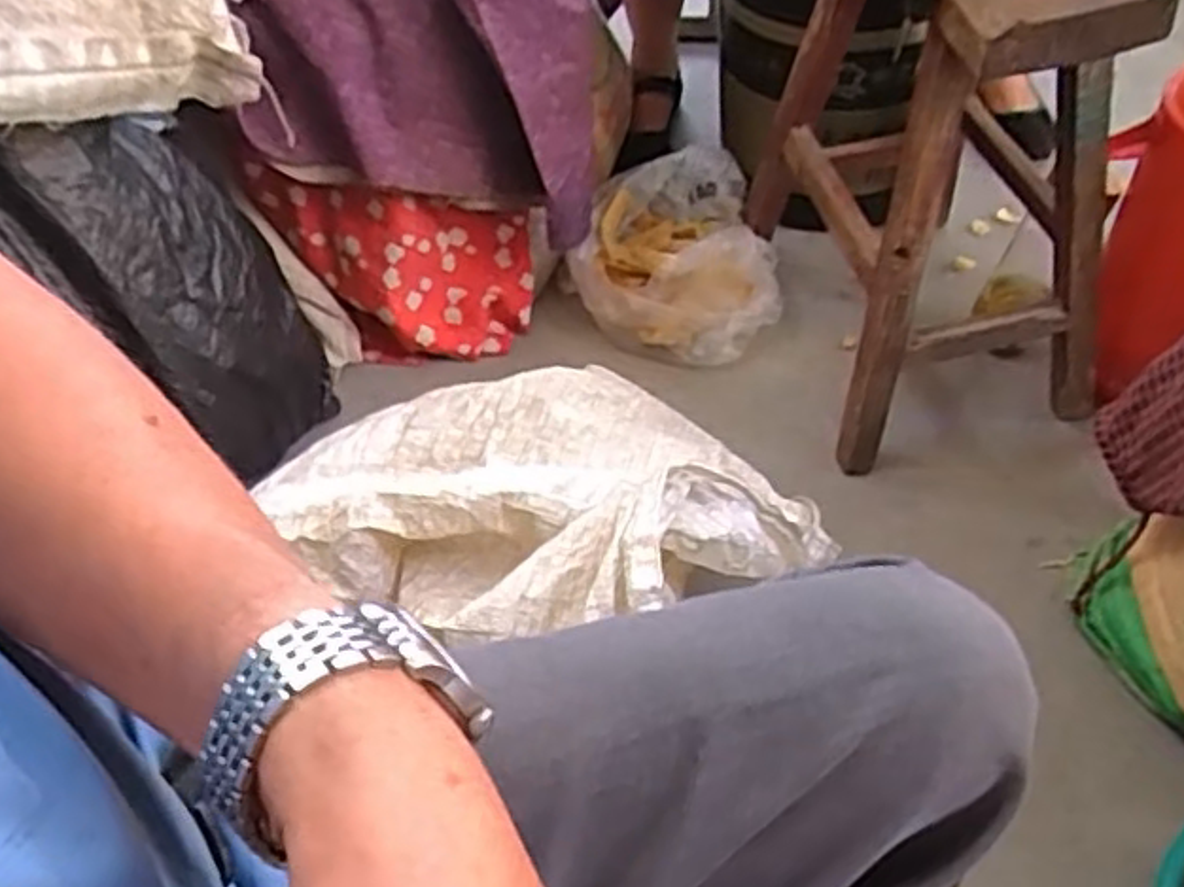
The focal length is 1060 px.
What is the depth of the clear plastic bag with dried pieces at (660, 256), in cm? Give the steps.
Edges: (632, 170), (720, 366)
True span ≈ 24.4 cm
Span in pixels = √((720 - 632)² + (366 - 170)²) = 215 px
Depth = focal length × true span / span in pixels = 1060 × 24.4 / 215 = 120.3 cm
